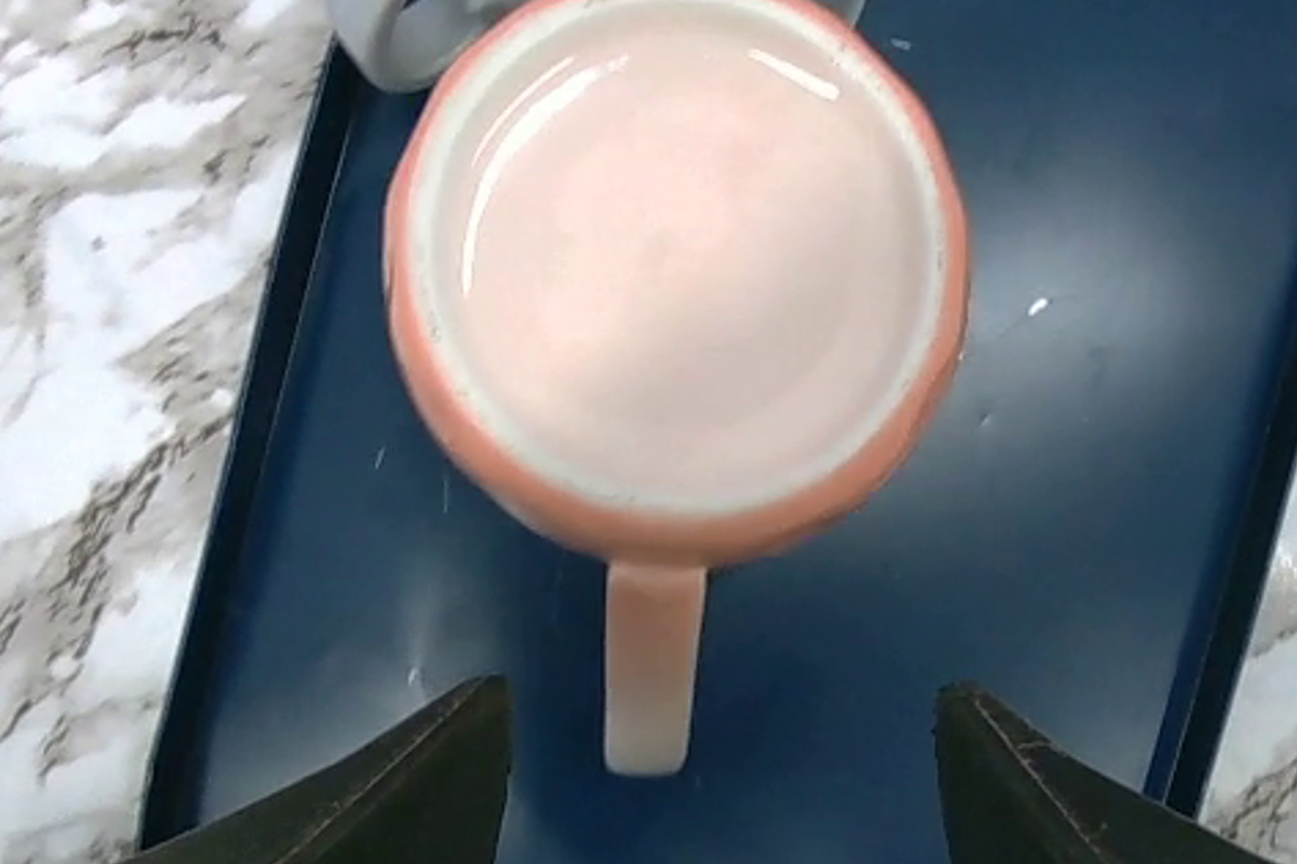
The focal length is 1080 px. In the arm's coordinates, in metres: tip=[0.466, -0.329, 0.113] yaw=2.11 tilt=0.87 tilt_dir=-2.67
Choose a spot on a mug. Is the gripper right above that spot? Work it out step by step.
Mug: at (678, 240)
Spot straight below the gripper: (707, 652)
Gap right in the image: about -0.006 m
Gap up in the image: about 0.063 m
Image right, in the arm's axes = (cos(yaw), sin(yaw)) = (cos(2.11), sin(2.11)) = (-0.513, 0.858)
Image up, in the arm's axes = (-sin(yaw), cos(yaw)) = (-0.858, -0.513)
Move = gap right * image right + gap up * image up = -0.006 * (-0.513, 0.858) + 0.063 * (-0.858, -0.513) = (-0.051, -0.037) m
Goal = tip + move = (0.466, -0.329) + (-0.051, -0.037) = (0.415, -0.366) m
Length of the move = sqrt((-0.051)^2 + (-0.037)^2) = 0.063 m
Lined up (within 0.02 m)? 0.063 >= 0.02, so no
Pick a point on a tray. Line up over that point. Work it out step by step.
Tray: at (1153, 78)
Spot straight below the gripper: (707, 652)
Gap right in the image: about 0.098 m
Gap up in the image: about 0.125 m
Image right, in the arm's axes = (cos(yaw), sin(yaw)) = (cos(2.11), sin(2.11)) = (-0.513, 0.858)
Image up, in the arm's axes = (-sin(yaw), cos(yaw)) = (-0.858, -0.513)
Move = gap right * image right + gap up * image up = 0.098 * (-0.513, 0.858) + 0.125 * (-0.858, -0.513) = (-0.158, 0.020) m
Goal = tip + move = (0.466, -0.329) + (-0.158, 0.020) = (0.308, -0.309) m
Length of the move = sqrt((-0.158)^2 + 0.020^2) = 0.159 m
Lined up to begin with (within 0.02 m)? 0.159 >= 0.02, so no
